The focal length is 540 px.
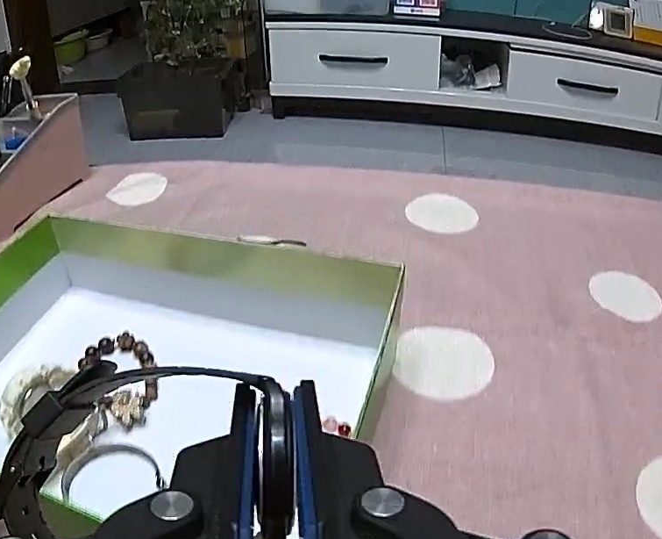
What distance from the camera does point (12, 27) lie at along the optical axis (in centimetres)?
218.4

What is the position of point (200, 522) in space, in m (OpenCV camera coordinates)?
(-0.018, 0.037, 0.072)

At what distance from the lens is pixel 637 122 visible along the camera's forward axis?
1710 millimetres

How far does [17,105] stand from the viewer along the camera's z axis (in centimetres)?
55.5

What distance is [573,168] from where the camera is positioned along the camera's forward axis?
1.665 metres

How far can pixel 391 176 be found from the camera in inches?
22.97

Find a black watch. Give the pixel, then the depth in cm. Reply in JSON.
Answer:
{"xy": [38, 454], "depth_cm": 11.1}

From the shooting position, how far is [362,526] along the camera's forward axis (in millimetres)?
72

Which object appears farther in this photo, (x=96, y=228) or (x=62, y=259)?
(x=62, y=259)

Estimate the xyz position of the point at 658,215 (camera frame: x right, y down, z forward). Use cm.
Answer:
(37.1, -5.8, 52.6)

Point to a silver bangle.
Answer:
[111,462]

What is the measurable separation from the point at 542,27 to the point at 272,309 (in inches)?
70.97

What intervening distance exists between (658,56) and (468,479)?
6.344 feet

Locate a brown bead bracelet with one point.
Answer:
[119, 346]

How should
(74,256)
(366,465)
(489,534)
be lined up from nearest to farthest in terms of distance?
(366,465), (489,534), (74,256)

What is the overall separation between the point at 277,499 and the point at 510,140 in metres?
1.923

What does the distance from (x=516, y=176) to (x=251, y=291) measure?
4.656 ft

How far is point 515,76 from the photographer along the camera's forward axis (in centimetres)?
171.3

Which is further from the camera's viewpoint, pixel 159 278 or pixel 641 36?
pixel 641 36

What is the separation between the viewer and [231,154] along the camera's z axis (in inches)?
67.73
